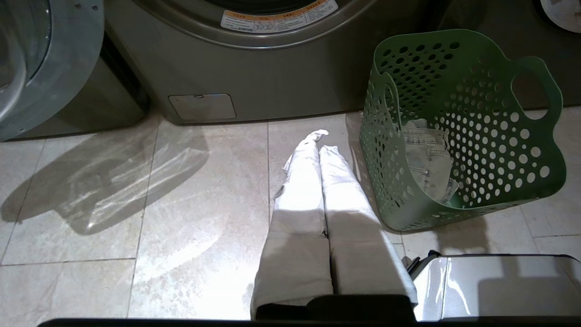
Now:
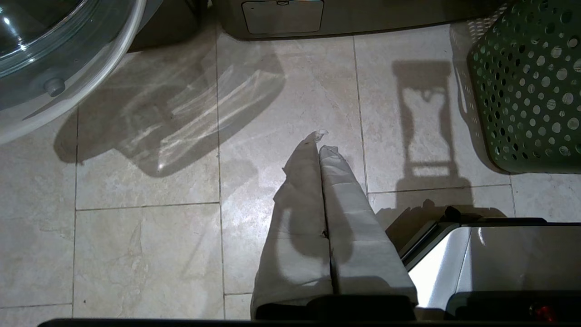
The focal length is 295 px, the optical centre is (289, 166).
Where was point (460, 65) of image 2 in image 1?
[354, 143]
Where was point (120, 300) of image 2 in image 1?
out of view
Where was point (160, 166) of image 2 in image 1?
[89, 225]
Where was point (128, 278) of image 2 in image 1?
out of view
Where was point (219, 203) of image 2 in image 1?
[134, 259]
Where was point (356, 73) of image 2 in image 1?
[267, 150]
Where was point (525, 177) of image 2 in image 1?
[416, 236]
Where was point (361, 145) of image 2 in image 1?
[267, 208]
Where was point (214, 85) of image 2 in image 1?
[150, 158]
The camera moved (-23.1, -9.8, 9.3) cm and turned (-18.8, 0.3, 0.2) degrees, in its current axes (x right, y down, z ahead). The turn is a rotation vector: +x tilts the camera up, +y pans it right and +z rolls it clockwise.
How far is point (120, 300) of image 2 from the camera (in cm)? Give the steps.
Same point in image 1: out of view, so can't triangulate
Depth by eye ≈ 65.0 cm
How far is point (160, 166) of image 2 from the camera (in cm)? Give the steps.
Same point in image 1: (89, 225)
Lens distortion: small
With the camera's turn undone = (89, 225) rotated by (18.8, -0.3, -0.2) degrees = (89, 128)
Disparity in x = 89 − 160 = -71 px
Pixels from centre = 89 − 289 = -200 px
Depth = (focal length × move right − pixels from centre × move ahead) ÷ disparity = (295 × (-23.1) − (-200) × 9.3) ÷ (-71) = (-6814.5 − (-1860)) ÷ (-71) = -4954.5 ÷ (-71) = 69.8 cm
